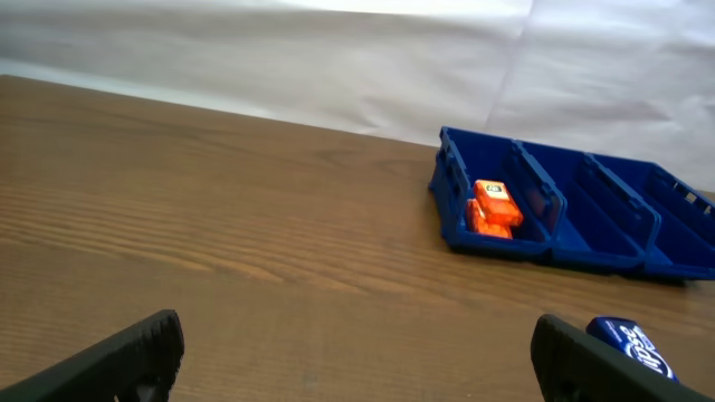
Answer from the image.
The horizontal offset in the image from the tool tip to the blue three-part tray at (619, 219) is 11.0 in to the right.
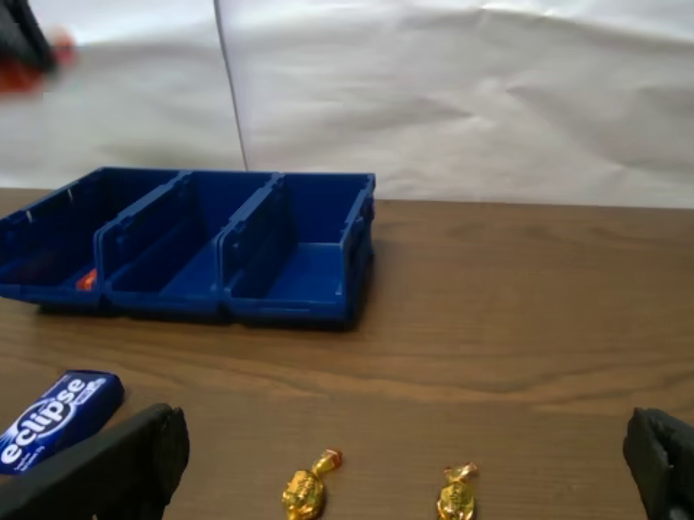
The horizontal offset in the image from the tool tip to the gold candy at (457, 496) is 0.9 in to the right.
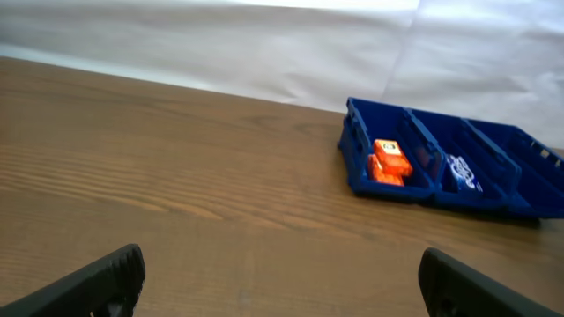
The horizontal offset in the image from the tool tip to the blue three-part tray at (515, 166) is 11.2 in to the right.
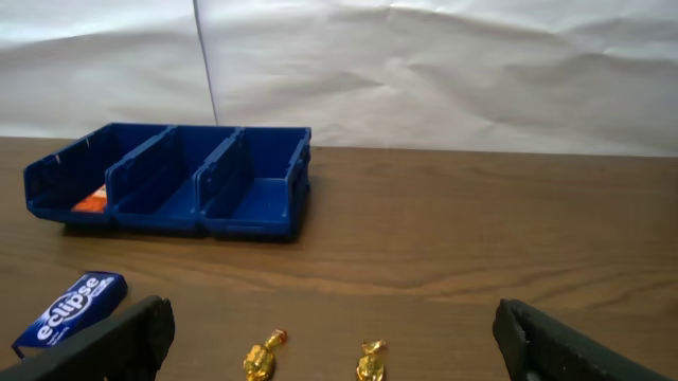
The horizontal offset in the image from the tool tip to the blue pack at (90, 300) is 8.1 in to the left.
